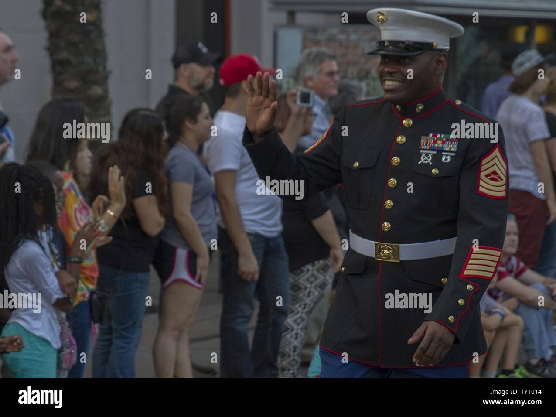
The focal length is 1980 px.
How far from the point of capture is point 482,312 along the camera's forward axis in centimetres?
1219

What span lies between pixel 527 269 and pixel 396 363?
21.7ft

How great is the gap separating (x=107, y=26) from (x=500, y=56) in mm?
5196

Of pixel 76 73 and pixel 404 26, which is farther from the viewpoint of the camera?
pixel 76 73

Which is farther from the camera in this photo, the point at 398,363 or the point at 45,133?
the point at 45,133

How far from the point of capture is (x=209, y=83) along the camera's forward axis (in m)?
14.4

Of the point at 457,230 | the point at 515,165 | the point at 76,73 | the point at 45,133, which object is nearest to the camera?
the point at 457,230

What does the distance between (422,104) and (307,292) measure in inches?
198

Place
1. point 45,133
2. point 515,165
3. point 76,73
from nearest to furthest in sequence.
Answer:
point 45,133 < point 515,165 < point 76,73

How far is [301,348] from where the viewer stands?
11805 millimetres

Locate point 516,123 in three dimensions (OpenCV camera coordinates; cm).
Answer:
(175, -63, 1454)

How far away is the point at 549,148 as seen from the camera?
47.6 feet

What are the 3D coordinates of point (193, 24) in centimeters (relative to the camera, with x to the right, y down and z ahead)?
(-110, -240, 2586)

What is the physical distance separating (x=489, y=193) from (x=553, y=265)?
840 centimetres

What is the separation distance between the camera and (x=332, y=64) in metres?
14.6

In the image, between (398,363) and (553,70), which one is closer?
(398,363)

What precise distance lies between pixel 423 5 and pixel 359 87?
147 inches

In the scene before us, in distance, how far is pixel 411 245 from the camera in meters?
6.76

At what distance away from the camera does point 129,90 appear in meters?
23.8

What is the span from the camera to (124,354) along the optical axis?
1036 cm

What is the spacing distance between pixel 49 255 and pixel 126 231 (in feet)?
5.23

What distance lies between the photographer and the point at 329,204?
12.6 m
